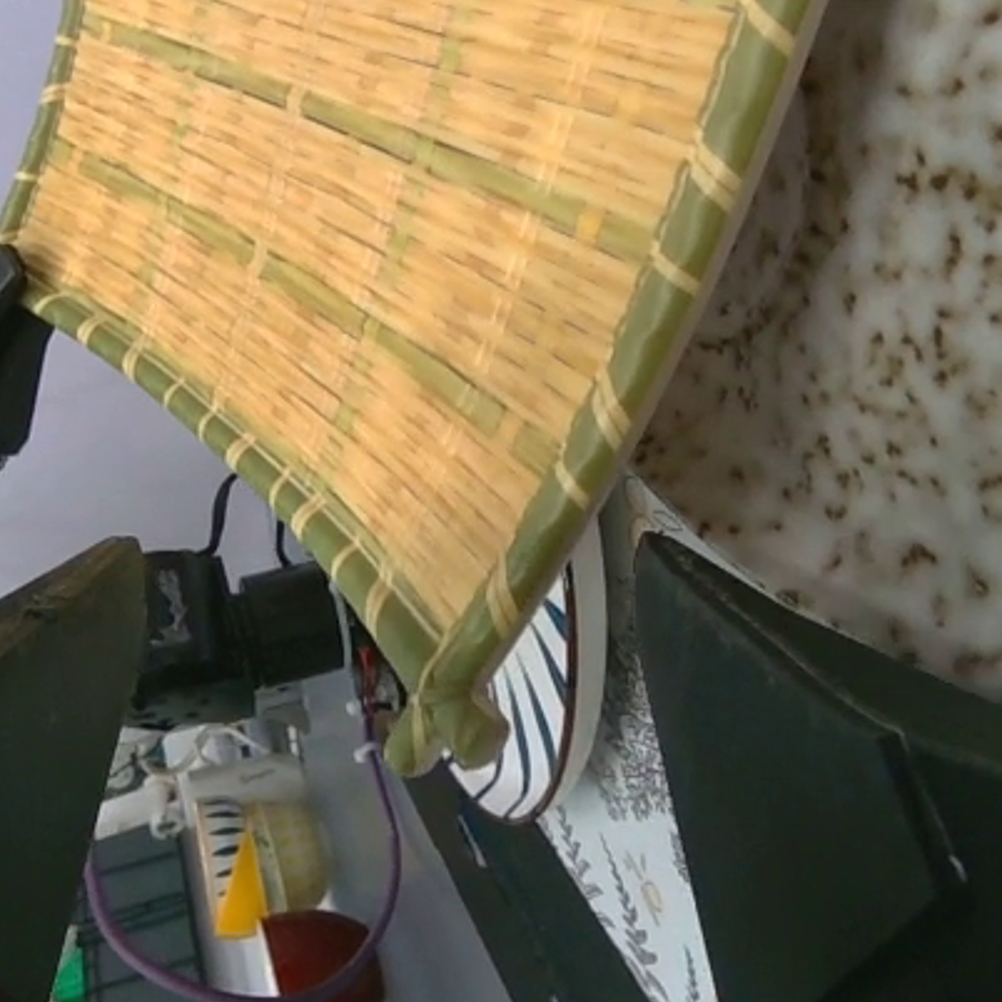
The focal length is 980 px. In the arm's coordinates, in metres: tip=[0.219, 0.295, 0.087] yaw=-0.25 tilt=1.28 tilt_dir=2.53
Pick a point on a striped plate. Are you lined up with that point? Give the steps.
Striped plate: pixel (572, 649)
Spot straight below the gripper: (482, 542)
Error right in the picture: about -0.036 m (measured in the arm's xy plane; from this camera angle, the point appears right of the landing spot)
Error up in the picture: about -0.065 m
Picture right, in the arm's axes = (cos(yaw), sin(yaw)) = (cos(-0.25), sin(-0.25)) = (0.969, -0.247)
Picture up, in the arm's axes = (-sin(yaw), cos(yaw)) = (0.247, 0.969)
Move = error right * picture right + error up * picture up = -0.036 * (0.969, -0.247) + (-0.065) * (0.247, 0.969) = (-0.051, -0.054) m
Goal = tip + move = (0.219, 0.295) + (-0.051, -0.054) = (0.168, 0.241) m
Distance to move = sqrt((-0.051)^2 + (-0.054)^2) = 0.074 m
Lined up (within 0.02 m)? 0.074 >= 0.02, so no
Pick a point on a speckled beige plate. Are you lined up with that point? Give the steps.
Speckled beige plate: pixel (925, 422)
Spot straight below the gripper: (482, 542)
Error right in the picture: about 0.026 m
Error up in the picture: about 0.025 m
Picture right, in the arm's axes = (cos(yaw), sin(yaw)) = (cos(-0.25), sin(-0.25)) = (0.969, -0.247)
Picture up, in the arm's axes = (-sin(yaw), cos(yaw)) = (0.247, 0.969)
Move = error right * picture right + error up * picture up = 0.026 * (0.969, -0.247) + 0.025 * (0.247, 0.969) = (0.031, 0.018) m
Goal = tip + move = (0.219, 0.295) + (0.031, 0.018) = (0.250, 0.313) m
Distance to move = sqrt(0.031^2 + 0.018^2) = 0.036 m
Lined up (within 0.02 m)? 0.036 >= 0.02, so no
